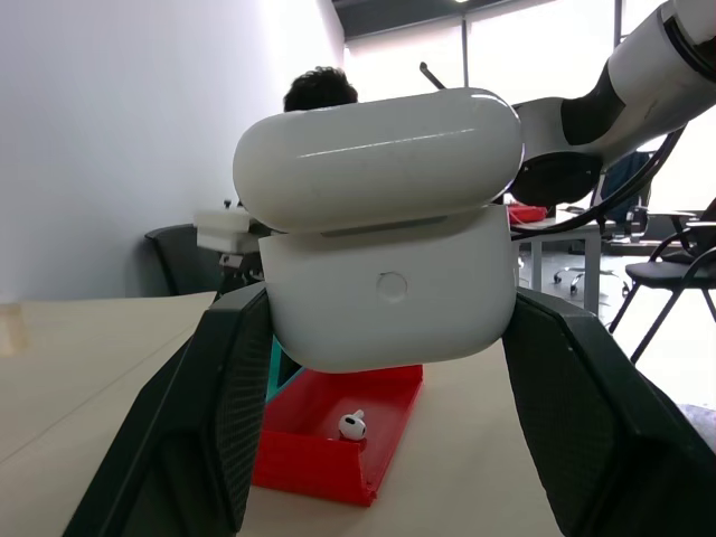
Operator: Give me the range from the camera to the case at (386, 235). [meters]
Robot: About 0.09 m
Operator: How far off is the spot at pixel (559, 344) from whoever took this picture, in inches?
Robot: About 3 in
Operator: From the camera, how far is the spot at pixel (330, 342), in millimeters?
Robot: About 89 mm
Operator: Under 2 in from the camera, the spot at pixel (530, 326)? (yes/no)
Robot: No
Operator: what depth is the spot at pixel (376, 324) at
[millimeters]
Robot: About 87 mm
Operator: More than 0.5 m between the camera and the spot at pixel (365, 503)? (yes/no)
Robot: No
